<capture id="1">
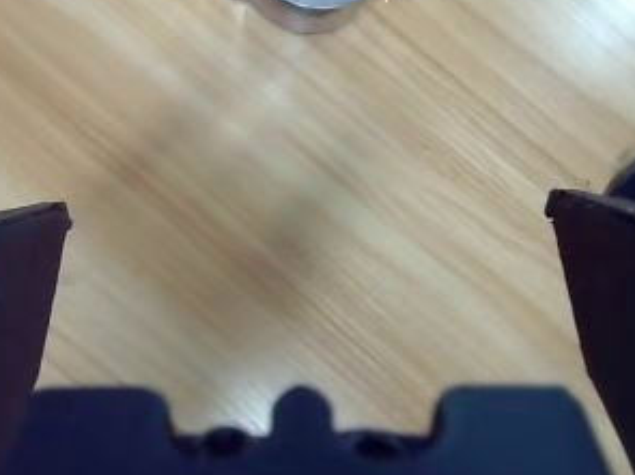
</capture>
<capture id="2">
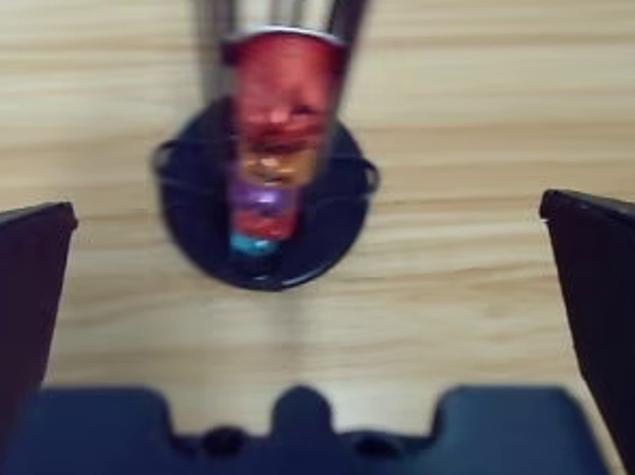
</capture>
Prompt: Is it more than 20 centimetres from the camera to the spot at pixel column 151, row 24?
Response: Yes

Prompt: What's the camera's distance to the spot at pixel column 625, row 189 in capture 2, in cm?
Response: 36.7 centimetres

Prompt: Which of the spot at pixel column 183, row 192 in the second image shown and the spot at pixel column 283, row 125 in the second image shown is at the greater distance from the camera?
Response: The spot at pixel column 183, row 192 in the second image shown

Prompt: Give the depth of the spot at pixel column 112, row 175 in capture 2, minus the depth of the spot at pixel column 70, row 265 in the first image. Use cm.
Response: 4.7 centimetres

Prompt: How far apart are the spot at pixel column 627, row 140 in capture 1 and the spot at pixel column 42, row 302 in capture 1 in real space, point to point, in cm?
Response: 33.0 centimetres

